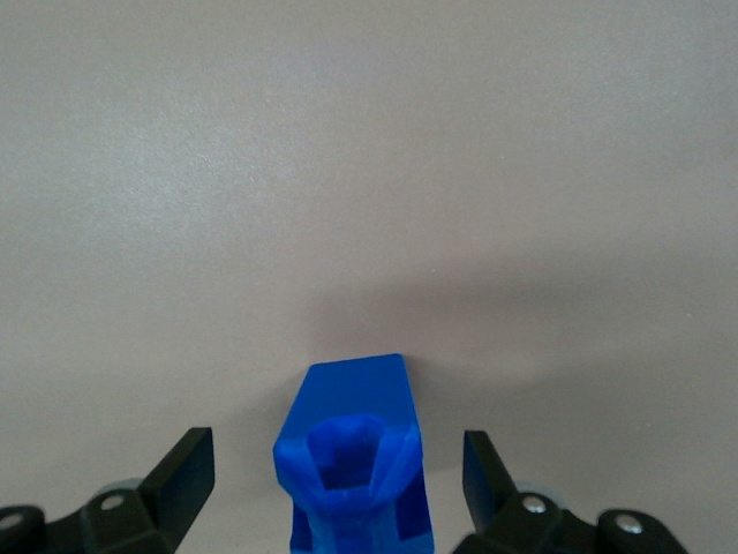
Question: Is the spot at pixel [627, 426] at less than 9.6 centimetres from the camera?
A. Yes
B. No
Answer: B

Question: What is the depth value of the spot at pixel [625, 309]?
A. 20.9 centimetres
B. 41.4 centimetres
Answer: A

Question: Depth reading at the spot at pixel [618, 83]?
A. 12.8 centimetres
B. 19.7 centimetres
Answer: B

Question: From where this photo was taken, how far away is the spot at pixel [51, 121]?
A. 50.7 centimetres
B. 31.7 centimetres
C. 19.9 centimetres
D. 81.0 centimetres
Answer: C

Question: Is the spot at pixel [92, 329] out past 31 centimetres from the camera?
A. No
B. Yes
Answer: A

Question: How far away does the spot at pixel [495, 317] sit from the point where this was shot?
A. 21.0 centimetres
B. 29.4 centimetres
C. 10.6 centimetres
D. 14.9 centimetres
Answer: A

Question: Report the depth value at the spot at pixel [276, 36].
A. 32.5 centimetres
B. 11.7 centimetres
C. 54.3 centimetres
D. 19.5 centimetres
Answer: D

